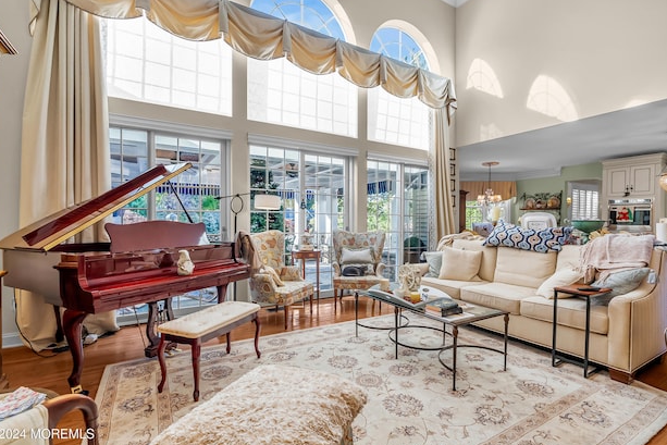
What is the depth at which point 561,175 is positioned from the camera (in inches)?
348

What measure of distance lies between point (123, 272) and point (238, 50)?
111 inches

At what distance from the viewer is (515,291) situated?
125 inches

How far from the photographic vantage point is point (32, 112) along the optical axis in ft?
9.54

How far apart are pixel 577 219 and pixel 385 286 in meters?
7.71

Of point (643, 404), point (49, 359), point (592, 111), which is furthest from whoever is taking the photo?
point (592, 111)

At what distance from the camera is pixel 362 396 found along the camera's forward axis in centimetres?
129

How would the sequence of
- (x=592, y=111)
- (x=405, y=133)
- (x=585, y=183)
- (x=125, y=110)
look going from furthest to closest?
1. (x=585, y=183)
2. (x=405, y=133)
3. (x=592, y=111)
4. (x=125, y=110)

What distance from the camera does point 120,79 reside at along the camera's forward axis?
3.46m

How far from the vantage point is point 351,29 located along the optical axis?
4839mm

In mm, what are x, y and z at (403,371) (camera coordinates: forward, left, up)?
(2425, -530, -1133)

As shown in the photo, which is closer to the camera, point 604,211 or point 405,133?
point 405,133

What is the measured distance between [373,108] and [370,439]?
475 centimetres

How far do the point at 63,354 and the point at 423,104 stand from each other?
6065mm

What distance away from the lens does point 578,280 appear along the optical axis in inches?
108

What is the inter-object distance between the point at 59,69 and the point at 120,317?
2.50 m

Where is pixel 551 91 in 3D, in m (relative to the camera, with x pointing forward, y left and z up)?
(4.57, -3.12, 1.87)

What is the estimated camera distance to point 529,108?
4.81 meters

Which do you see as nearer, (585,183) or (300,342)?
(300,342)

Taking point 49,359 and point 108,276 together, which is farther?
point 49,359

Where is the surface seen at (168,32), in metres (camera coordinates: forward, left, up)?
(3.41, 1.76, 2.02)

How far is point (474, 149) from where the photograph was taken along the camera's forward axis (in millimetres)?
6236

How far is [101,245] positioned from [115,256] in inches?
37.8
